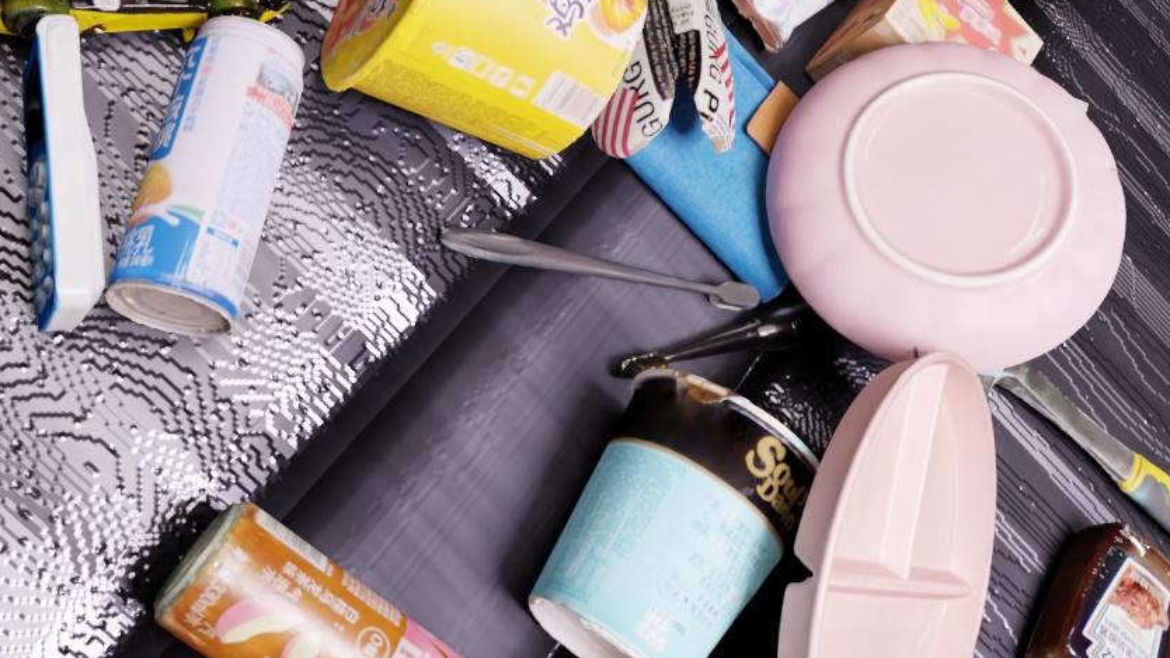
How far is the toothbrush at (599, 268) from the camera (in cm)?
66.9
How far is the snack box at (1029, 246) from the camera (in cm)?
76.2
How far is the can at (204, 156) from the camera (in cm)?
56.1
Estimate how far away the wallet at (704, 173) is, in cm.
72.1
